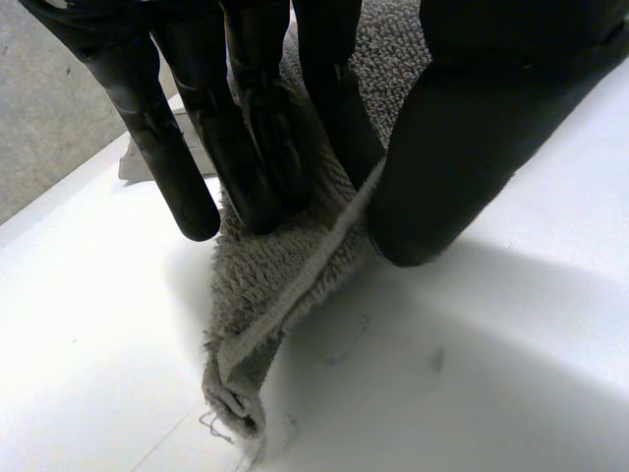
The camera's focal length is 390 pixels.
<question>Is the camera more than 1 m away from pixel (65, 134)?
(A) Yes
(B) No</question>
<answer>(B)</answer>
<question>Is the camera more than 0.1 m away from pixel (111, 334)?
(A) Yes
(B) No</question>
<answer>(A)</answer>
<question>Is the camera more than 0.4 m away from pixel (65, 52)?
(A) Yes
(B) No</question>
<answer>(A)</answer>
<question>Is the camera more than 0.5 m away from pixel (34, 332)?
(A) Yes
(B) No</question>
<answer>(B)</answer>
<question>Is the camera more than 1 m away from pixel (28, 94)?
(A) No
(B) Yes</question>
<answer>(A)</answer>
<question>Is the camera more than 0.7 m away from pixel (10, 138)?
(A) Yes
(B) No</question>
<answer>(B)</answer>
